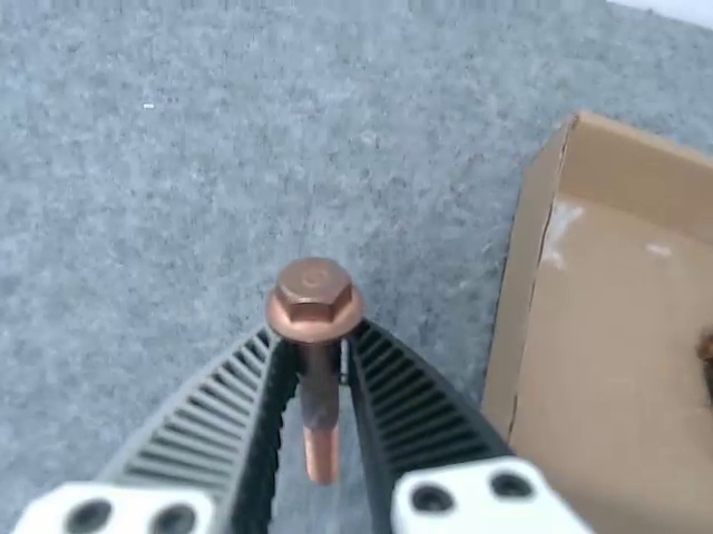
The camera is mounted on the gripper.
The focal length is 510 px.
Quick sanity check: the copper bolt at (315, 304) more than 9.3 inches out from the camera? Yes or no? no
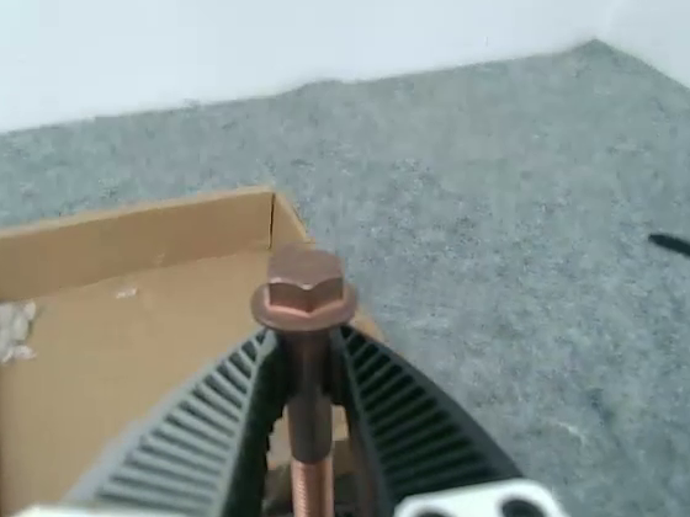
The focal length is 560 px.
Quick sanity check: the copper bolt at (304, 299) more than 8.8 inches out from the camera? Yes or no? no
